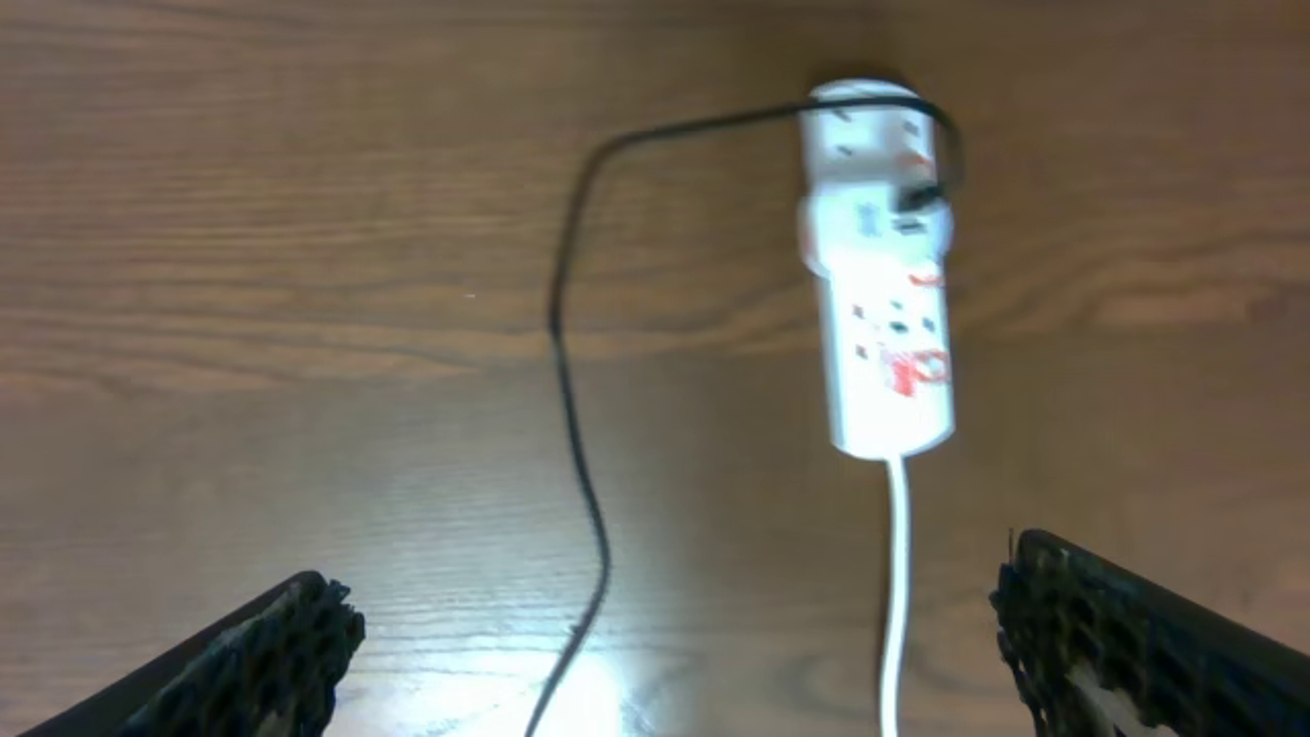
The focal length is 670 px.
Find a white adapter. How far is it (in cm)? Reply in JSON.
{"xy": [875, 246], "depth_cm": 33.3}
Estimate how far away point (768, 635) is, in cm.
39.3
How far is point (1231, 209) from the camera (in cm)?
40.6
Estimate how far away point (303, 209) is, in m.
0.371
